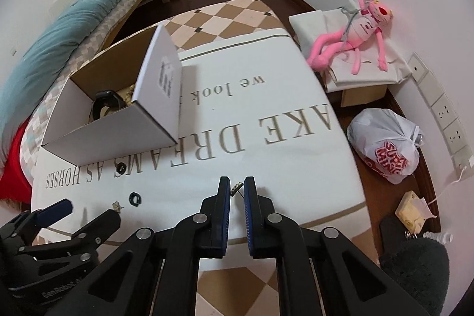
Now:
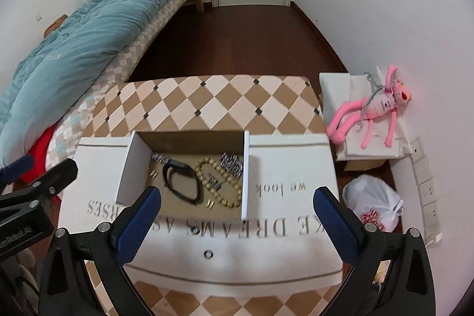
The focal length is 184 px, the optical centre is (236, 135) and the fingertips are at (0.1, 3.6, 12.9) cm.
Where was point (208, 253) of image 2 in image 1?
[135, 198]
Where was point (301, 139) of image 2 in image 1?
[250, 36]
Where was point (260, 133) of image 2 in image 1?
[199, 44]
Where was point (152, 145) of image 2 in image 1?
[89, 92]
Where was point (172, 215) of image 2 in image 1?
[96, 155]
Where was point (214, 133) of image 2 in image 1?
[131, 40]
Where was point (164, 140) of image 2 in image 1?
[96, 78]
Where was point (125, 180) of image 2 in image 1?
[53, 124]
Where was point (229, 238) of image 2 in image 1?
[160, 169]
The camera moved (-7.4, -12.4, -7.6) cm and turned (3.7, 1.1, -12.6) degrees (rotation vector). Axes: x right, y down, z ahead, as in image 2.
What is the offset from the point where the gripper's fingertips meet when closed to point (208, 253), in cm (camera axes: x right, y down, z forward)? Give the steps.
In image 1: (135, 198)
Lens distortion: too large to triangulate
Estimated depth ≈ 22.5 cm
Right of the camera ≈ -4.0 cm
Down from the camera ≈ 17.2 cm
From the fingertips = (right, down, depth) − fingertips = (-4.0, 17.2, 22.5) − (0.1, 3.6, 12.9) = (-4.1, 13.6, 9.6) cm
Between the fingers? no
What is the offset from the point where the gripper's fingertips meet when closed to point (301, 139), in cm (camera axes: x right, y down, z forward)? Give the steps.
In image 1: (250, 36)
Lens distortion: too large to triangulate
Estimated depth ≈ 31.7 cm
Right of the camera ≈ 11.7 cm
Down from the camera ≈ 0.7 cm
From the fingertips = (right, down, depth) − fingertips = (11.7, 0.7, 31.7) − (0.1, 3.6, 12.9) = (11.6, -2.9, 18.8) cm
Between the fingers? no
